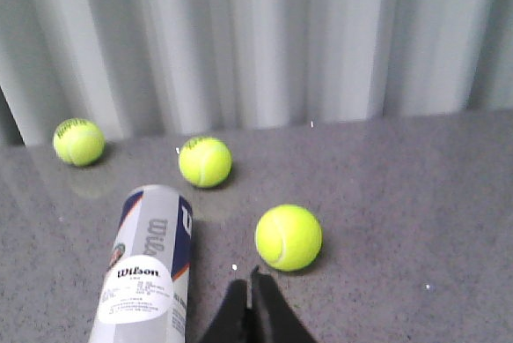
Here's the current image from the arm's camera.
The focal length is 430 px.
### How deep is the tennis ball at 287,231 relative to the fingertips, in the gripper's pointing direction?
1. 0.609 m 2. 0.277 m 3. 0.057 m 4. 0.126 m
2

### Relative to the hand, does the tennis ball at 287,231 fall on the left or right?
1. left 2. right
2

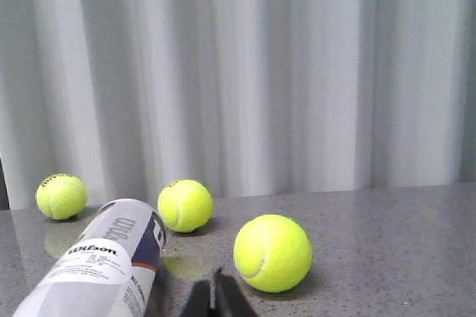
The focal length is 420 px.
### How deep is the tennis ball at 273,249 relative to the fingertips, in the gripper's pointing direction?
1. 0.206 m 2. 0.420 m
1

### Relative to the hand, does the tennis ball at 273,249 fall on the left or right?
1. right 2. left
1

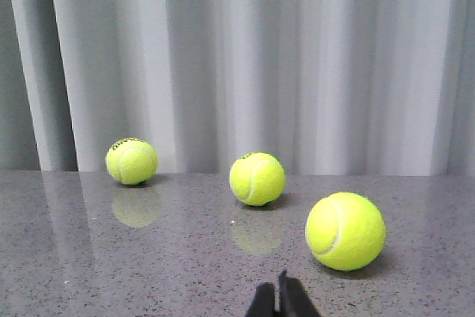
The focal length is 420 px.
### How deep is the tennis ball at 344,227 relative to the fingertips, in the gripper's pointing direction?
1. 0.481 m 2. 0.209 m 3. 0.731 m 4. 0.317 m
2

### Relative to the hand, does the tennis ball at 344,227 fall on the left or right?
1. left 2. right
2

